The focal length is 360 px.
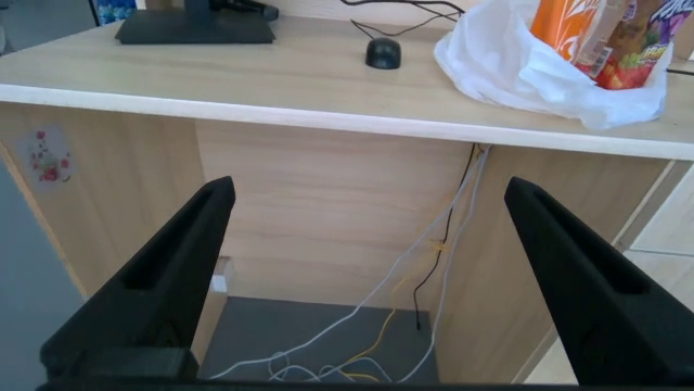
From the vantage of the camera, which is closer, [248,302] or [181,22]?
[181,22]

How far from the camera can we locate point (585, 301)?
0.089 meters

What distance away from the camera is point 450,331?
101.3 centimetres

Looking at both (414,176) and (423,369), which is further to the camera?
(423,369)

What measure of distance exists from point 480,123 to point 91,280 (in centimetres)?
64.9

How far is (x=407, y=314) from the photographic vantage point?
3.943 feet

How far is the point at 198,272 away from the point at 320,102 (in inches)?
11.61

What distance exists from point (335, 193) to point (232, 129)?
0.306 metres

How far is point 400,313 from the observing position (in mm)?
1204

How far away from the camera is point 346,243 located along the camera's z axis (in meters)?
1.070

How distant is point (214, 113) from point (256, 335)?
37.43 inches

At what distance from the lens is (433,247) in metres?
1.048

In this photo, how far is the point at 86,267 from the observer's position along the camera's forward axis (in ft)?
1.914

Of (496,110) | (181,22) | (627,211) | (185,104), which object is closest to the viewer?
(185,104)

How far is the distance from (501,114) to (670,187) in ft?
0.688

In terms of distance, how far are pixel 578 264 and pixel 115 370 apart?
0.106 m

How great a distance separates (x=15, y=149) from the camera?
42.7cm

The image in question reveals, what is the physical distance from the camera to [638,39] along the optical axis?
361 mm

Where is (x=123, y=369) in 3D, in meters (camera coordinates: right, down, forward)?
(-0.039, 0.029, 0.063)

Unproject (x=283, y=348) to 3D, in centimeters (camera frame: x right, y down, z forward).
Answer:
(-19.4, 44.9, 111.2)

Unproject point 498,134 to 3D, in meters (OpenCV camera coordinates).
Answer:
(0.152, -0.070, 0.356)

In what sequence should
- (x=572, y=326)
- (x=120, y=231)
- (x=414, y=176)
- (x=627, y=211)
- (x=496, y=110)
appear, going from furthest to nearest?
(x=414, y=176) > (x=120, y=231) > (x=627, y=211) > (x=496, y=110) > (x=572, y=326)
